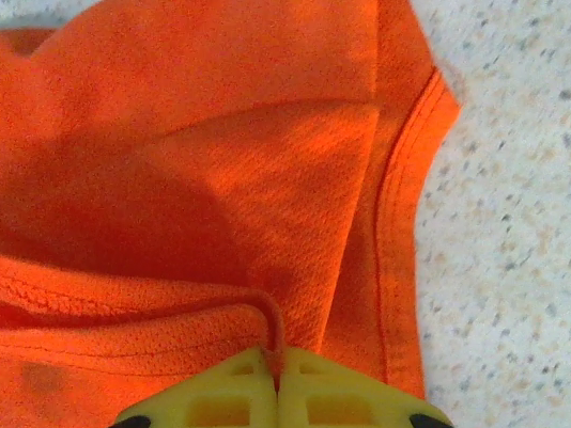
**Question:** Please compare the spot at (374, 313) and the spot at (1, 48) and say which is nearer to the camera.
**Answer:** the spot at (374, 313)

**Question:** In this photo, does the spot at (559, 256) lie less than 300 millimeters from the point the shot was taken from? (Y/N)
**Answer:** Y

**Question:** What's the depth to the spot at (291, 228)?
**Answer:** approximately 122 millimeters

**Question:** In three-dimensional space, how far apart are the spot at (291, 228) and the spot at (345, 201)?
**Answer:** approximately 18 millimeters

**Question:** How far away from the viewer does the spot at (403, 45) sit?
**Answer:** approximately 144 millimeters

**Question:** So how far away from us is the spot at (345, 201) in this picture?
**Answer:** approximately 126 millimeters

**Question:** Tell me the distance from the camera to the spot at (287, 195).
**Answer:** approximately 124 millimeters

